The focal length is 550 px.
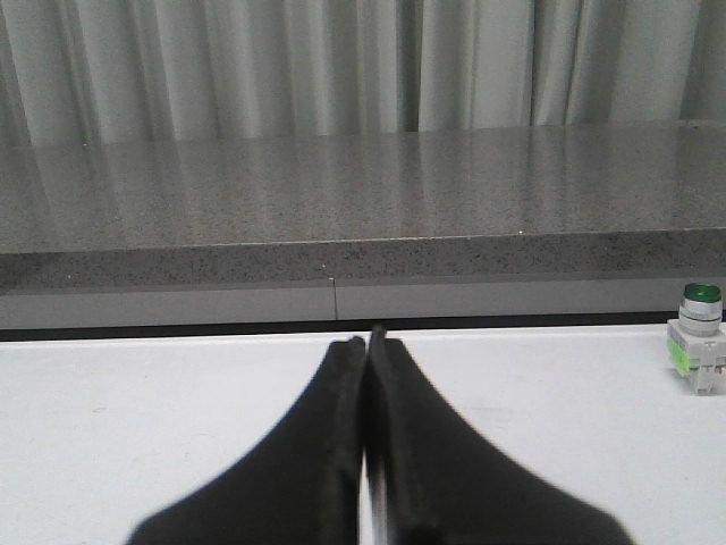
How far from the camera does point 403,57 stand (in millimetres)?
1094

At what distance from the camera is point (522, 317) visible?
549mm

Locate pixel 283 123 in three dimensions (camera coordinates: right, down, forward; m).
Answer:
(-0.168, -0.258, 1.157)

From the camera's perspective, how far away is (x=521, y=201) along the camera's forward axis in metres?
0.60

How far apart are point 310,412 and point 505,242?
0.44 metres

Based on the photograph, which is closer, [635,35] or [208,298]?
[208,298]

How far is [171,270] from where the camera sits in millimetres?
531

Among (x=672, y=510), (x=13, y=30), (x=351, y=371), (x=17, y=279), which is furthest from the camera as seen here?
(x=13, y=30)

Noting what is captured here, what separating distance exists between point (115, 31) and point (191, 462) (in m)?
0.98

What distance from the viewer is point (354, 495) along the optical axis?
0.08 m

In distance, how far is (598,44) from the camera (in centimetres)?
107.4

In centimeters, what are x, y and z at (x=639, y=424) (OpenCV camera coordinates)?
(19.8, 12.7, 40.3)

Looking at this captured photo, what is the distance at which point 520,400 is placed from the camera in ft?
1.43

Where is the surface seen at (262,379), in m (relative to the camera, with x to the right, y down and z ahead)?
(-0.087, 0.114, 0.481)

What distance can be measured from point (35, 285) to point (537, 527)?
1.941ft

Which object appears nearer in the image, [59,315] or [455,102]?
[59,315]

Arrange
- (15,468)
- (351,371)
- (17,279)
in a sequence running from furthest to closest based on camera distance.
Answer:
(17,279) → (15,468) → (351,371)

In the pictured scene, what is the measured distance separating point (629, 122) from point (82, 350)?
1.00 m

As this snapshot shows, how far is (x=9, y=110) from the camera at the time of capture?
1.17 metres

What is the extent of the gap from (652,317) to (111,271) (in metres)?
0.52

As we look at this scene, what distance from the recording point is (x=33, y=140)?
1.15m

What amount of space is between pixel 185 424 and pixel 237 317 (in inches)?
5.77

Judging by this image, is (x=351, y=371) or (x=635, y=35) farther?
(x=635, y=35)
